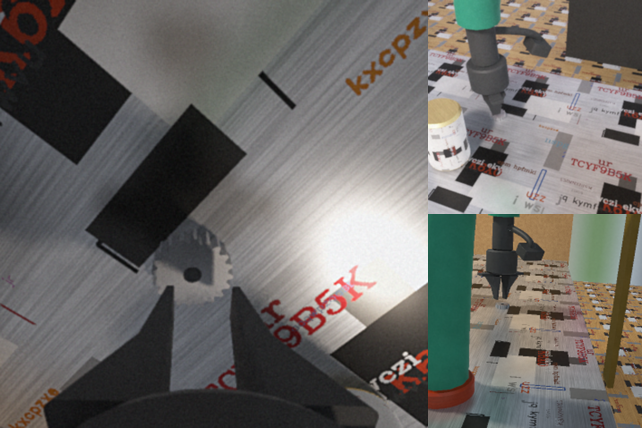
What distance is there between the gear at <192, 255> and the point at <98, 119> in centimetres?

6.4 centimeters.

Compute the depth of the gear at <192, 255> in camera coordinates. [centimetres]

14.6 centimeters.

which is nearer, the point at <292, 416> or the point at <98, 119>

The point at <292, 416>.

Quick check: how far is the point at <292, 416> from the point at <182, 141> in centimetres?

9.8 centimeters.

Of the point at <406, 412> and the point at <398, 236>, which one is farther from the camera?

The point at <406, 412>.

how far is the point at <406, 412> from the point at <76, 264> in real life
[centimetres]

19.6 centimeters.

